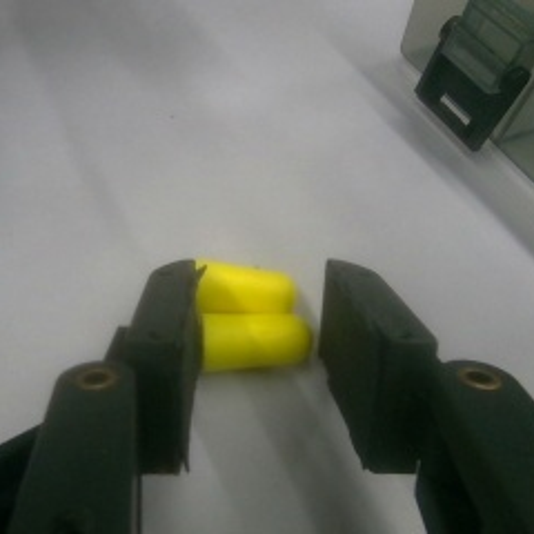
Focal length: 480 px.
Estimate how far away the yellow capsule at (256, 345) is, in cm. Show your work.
True size ≈ 1.1 cm
Endpoints: (256, 314), (256, 366)
Size in pixels = 366 − 314 = 52 px
Distance from the camera = focal length × true size ÷ size in pixels = 480 × 1.1 ÷ 52 = 10.2 cm
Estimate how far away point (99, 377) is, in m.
0.07
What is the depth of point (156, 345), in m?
0.07
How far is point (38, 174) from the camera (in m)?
0.14
